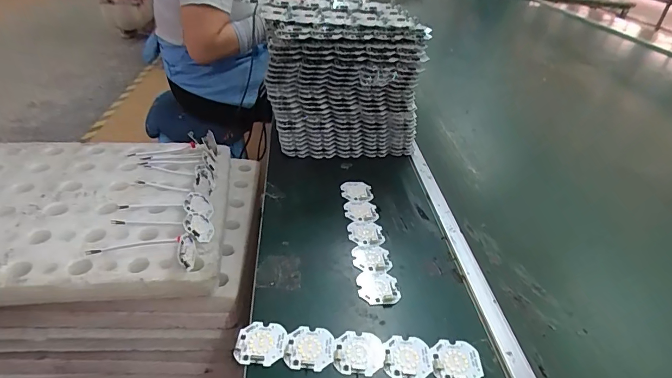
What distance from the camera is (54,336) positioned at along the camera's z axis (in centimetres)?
55.9

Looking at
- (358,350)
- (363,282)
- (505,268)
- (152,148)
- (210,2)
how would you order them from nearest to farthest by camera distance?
(358,350) → (363,282) → (505,268) → (152,148) → (210,2)

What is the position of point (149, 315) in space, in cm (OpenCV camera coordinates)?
(-25.9, 17.5, 56.4)

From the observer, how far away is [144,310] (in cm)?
55.3

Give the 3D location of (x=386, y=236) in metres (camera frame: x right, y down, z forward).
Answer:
(0.068, 0.064, 0.548)

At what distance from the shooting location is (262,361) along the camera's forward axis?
0.384 meters

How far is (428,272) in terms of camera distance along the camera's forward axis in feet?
1.644

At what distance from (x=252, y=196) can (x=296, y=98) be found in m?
0.212

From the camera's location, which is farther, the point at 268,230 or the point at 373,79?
the point at 373,79

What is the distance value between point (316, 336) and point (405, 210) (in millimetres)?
247

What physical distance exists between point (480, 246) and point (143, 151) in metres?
0.604

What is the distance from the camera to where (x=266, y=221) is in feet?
1.815

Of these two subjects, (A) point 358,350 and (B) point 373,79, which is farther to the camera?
(B) point 373,79

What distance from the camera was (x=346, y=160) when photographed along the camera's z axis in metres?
0.711

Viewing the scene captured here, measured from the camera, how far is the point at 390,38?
612 millimetres

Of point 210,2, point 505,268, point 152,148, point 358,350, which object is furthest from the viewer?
point 210,2

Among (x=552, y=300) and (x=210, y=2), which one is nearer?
(x=552, y=300)

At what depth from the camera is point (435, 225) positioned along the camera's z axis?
1.880 feet

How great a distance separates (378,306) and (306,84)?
356mm

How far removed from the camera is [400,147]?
72.5 centimetres

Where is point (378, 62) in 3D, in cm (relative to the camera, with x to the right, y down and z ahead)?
(6.3, -18.8, 60.8)

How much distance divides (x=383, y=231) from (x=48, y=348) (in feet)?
1.628

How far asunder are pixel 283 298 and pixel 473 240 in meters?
0.280
